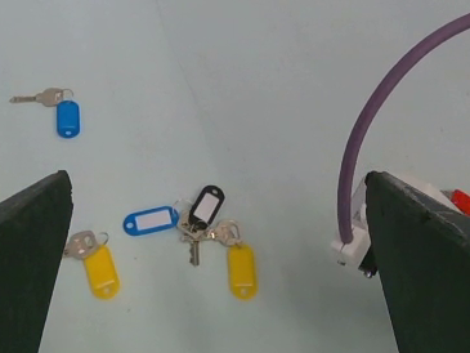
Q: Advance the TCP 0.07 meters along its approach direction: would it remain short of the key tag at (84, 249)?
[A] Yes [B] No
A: A
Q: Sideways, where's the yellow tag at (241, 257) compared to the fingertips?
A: 0.019 meters to the right
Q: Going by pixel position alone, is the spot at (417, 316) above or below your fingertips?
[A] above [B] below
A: B
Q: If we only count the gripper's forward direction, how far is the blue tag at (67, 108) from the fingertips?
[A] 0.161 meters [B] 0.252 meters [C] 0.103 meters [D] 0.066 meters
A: B
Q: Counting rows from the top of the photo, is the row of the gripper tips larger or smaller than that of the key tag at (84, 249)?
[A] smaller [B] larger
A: A
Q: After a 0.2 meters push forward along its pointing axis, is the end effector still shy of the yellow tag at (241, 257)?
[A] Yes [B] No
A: B
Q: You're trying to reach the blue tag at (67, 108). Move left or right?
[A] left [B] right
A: A
